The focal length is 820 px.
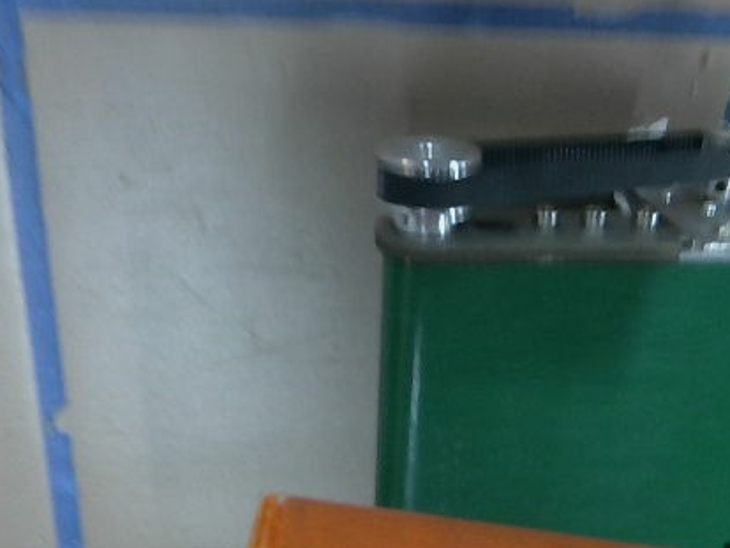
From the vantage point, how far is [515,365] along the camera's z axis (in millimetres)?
229

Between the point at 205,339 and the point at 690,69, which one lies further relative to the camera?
the point at 205,339

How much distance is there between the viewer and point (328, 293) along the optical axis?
294 millimetres

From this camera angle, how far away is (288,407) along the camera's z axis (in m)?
0.314

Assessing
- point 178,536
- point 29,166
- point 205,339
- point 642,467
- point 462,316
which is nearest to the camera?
point 462,316

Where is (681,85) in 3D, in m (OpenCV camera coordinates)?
(0.104, -0.062, 0.263)

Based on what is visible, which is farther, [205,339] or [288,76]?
[205,339]

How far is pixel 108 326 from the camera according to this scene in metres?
0.295

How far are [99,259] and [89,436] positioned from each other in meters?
0.074

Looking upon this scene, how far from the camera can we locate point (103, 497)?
0.326m

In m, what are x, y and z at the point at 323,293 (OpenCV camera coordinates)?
(-0.015, 0.007, 0.294)

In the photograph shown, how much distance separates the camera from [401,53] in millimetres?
256

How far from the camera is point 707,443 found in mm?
242

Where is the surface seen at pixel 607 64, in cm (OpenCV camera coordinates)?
(7.8, -6.8, 25.9)

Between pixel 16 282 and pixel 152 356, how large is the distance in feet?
0.171

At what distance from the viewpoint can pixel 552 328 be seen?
22.4 cm

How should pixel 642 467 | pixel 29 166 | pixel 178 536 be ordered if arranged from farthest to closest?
pixel 178 536 → pixel 29 166 → pixel 642 467

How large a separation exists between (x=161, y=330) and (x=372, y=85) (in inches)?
4.57

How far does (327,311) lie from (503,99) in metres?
0.097

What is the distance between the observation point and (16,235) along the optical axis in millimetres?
277

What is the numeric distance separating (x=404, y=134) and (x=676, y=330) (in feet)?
0.345

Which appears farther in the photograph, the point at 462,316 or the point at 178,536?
the point at 178,536
